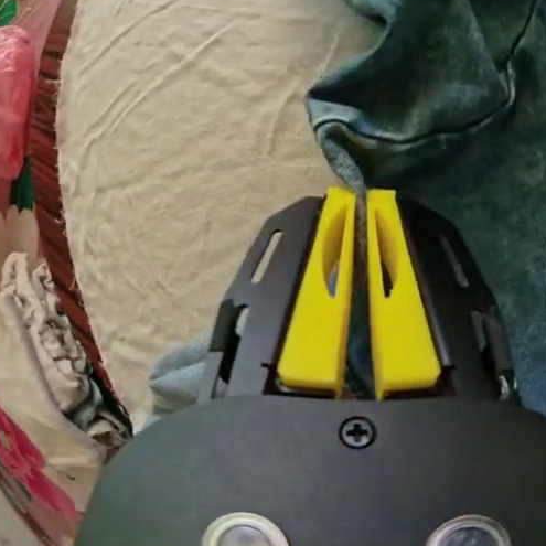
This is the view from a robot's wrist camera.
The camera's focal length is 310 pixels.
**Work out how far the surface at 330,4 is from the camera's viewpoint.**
It's roughly 6.5 in from the lens.

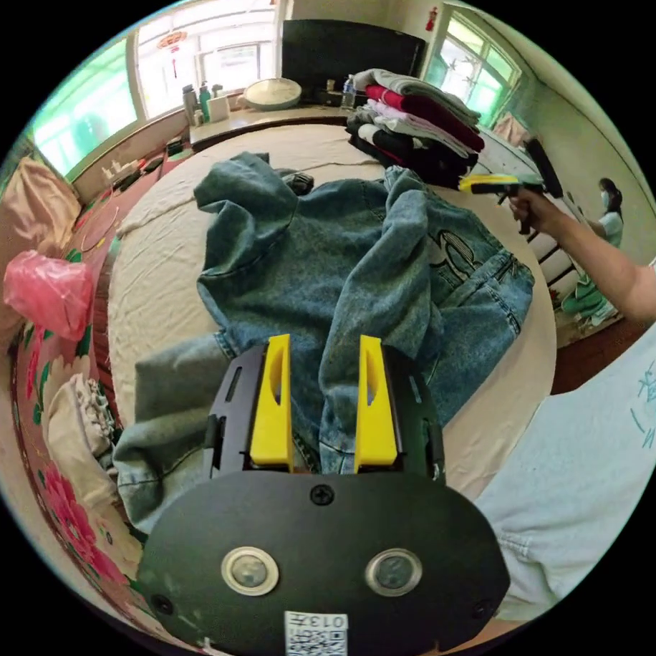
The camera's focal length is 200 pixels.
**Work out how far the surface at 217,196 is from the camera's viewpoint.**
It's roughly 10.6 in from the lens.

